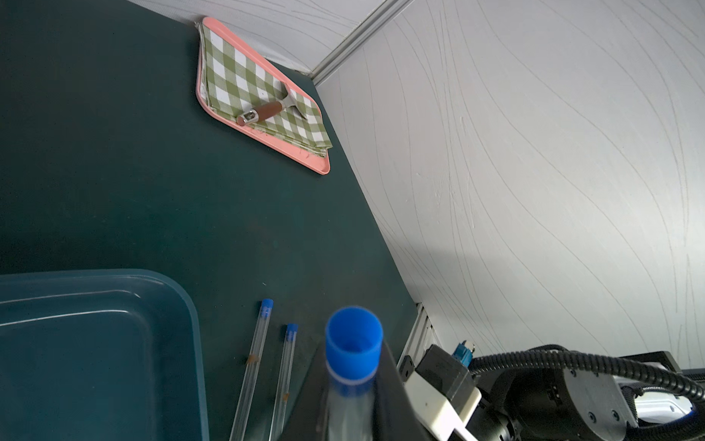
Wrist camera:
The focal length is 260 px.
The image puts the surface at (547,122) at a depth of 56.0 centimeters.
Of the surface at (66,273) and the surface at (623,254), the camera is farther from the surface at (623,254).
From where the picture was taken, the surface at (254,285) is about 35.3 centimeters away.
